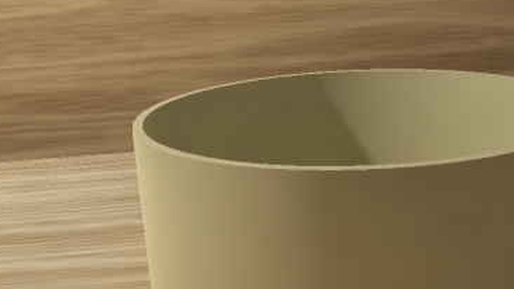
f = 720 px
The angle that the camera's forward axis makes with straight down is 75°.
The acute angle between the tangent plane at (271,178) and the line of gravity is 1°.
